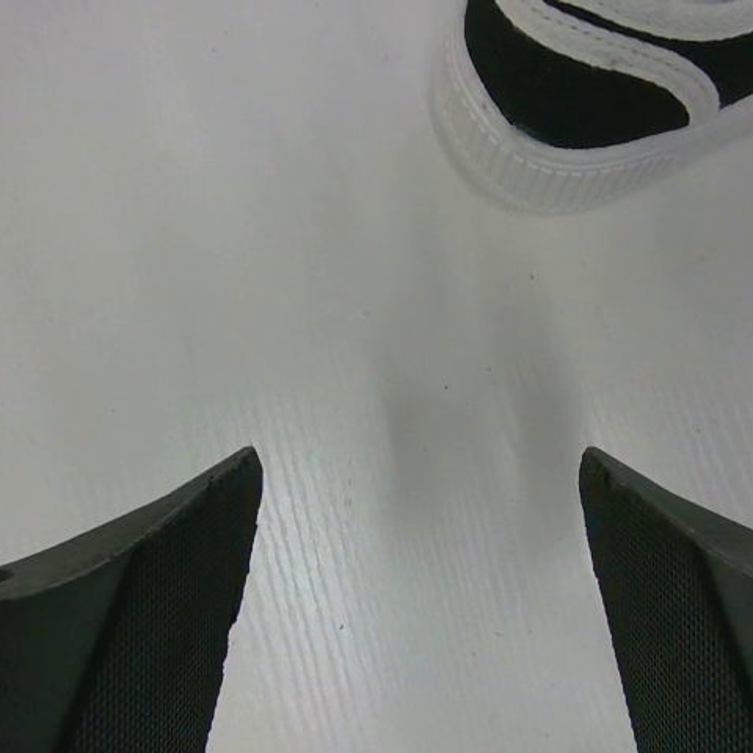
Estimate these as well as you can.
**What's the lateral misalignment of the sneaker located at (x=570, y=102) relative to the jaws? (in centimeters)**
3.9 centimeters right.

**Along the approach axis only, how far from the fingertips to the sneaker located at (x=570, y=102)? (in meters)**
Roughly 0.070 meters.

